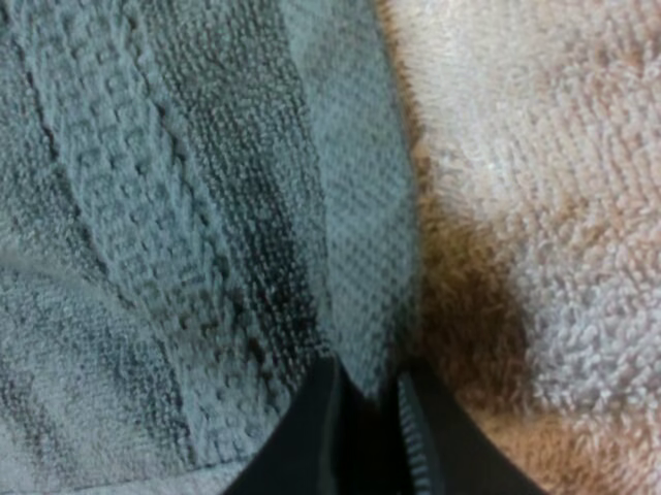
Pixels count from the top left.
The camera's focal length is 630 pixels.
[request] Where along the depth axis is point column 498, row 250, counting from the camera? [inches] Just the number.
[reply] 4.7
[request] Distance from point column 314, row 132 to point column 40, row 131? [inches] Just the number.
[reply] 2.6
[request] Figure out whether point column 314, row 132 or point column 111, row 378 is nearer the camera.
[reply] point column 314, row 132
[request] Compute the norm of the vector from point column 431, row 327 to point column 111, row 378. [inches] Just the number.
[reply] 3.3
[request] Is point column 40, row 131 in front of point column 631, row 257, as seen from the camera? (Y/N)
[reply] N
[request] How far is point column 631, row 257 away from point column 498, row 250? [inches] Just the number.
[reply] 0.9
[request] Give me the depth of point column 133, row 118. [inches] Just the number.
[reply] 5.2
